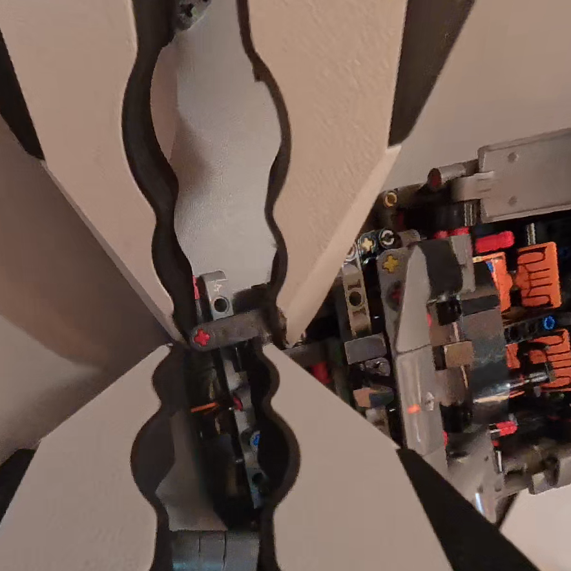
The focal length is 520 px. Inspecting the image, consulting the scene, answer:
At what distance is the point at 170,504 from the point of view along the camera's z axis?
17.1 centimetres

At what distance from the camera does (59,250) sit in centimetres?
16.7

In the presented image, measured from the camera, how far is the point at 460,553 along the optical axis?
0.072 m

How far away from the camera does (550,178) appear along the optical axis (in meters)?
0.187

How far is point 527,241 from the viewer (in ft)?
0.705

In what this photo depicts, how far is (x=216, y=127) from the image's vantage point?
197mm

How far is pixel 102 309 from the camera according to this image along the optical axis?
0.170 m

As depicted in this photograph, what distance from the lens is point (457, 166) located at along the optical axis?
0.629ft

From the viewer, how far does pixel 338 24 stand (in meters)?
0.096
